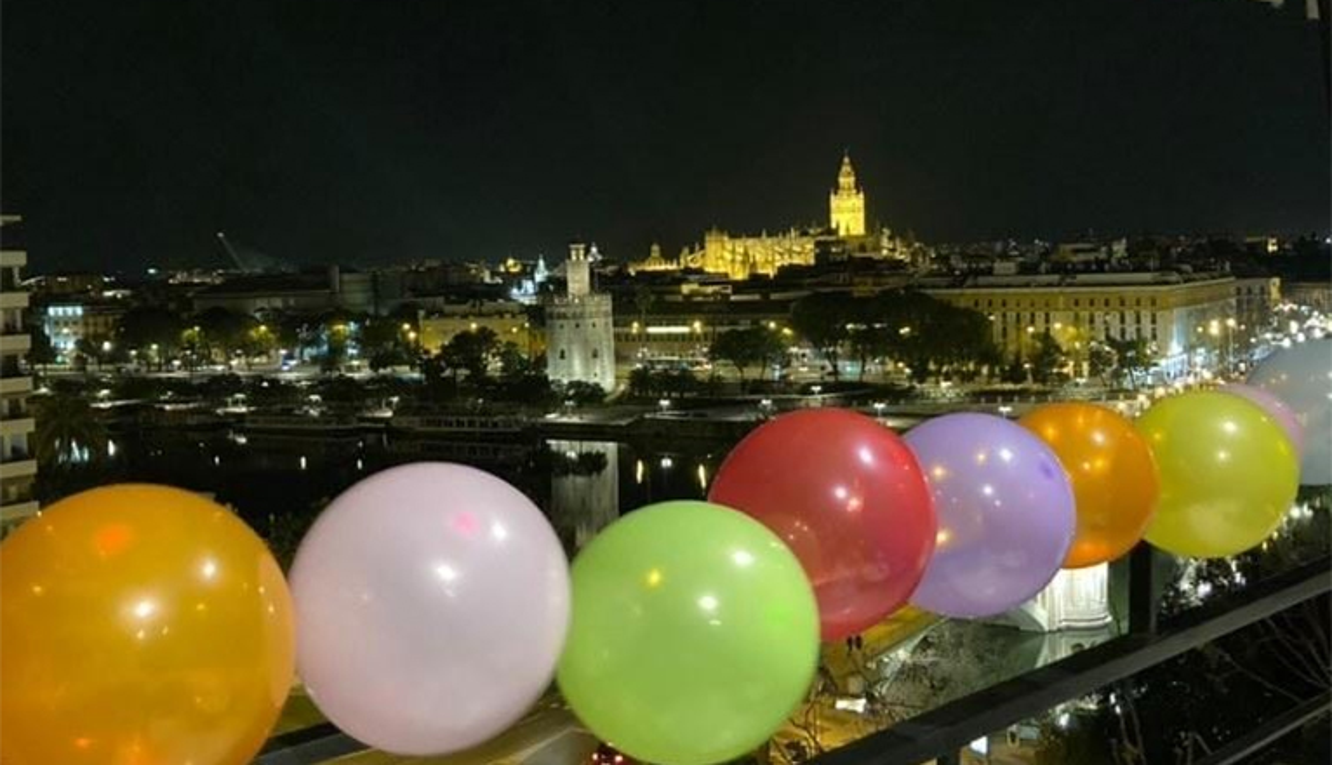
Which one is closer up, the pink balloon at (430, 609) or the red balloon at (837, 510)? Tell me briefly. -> The closer one is the pink balloon.
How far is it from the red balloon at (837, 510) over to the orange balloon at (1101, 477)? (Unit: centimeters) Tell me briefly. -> Roughly 47 cm.
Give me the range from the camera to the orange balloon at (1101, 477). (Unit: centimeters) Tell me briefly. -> I'd estimate 261 cm.
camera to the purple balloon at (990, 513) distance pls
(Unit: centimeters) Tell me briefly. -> Looks like 247 cm.
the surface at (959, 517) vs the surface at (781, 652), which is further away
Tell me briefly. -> I'd go with the surface at (959, 517).
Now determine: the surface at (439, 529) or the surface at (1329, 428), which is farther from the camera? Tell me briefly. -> The surface at (1329, 428), it's more distant.
